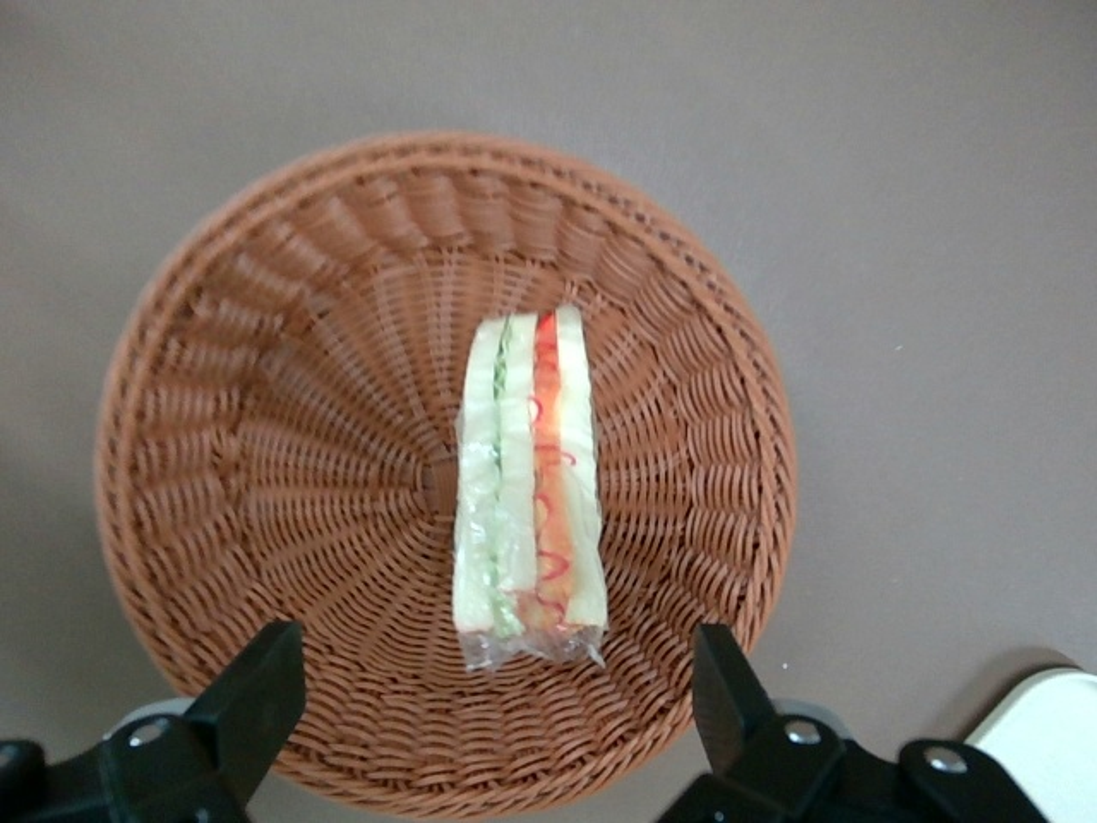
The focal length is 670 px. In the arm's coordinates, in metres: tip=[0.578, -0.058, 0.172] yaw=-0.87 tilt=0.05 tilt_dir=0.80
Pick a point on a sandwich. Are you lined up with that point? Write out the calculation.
Sandwich: pixel (528, 489)
Where the gripper would land: (521, 532)
Error right in the picture ≈ 0.003 m
Error up in the picture ≈ 0.016 m
Picture right, in the arm's axes = (cos(yaw), sin(yaw)) = (cos(-0.87), sin(-0.87)) = (0.645, -0.764)
Picture up, in the arm's axes = (-sin(yaw), cos(yaw)) = (0.764, 0.645)
Move = error right × picture right + error up × picture up = 0.003 × (0.645, -0.764) + 0.016 × (0.764, 0.645) = (0.014, 0.008) m
New position = tip + move = (0.578, -0.058) + (0.014, 0.008) = (0.592, -0.050) m
Length of the move = √(0.014² + 0.008²) = 0.016 m
Lined up (within 0.02 m)? 0.016 < 0.02, so yes
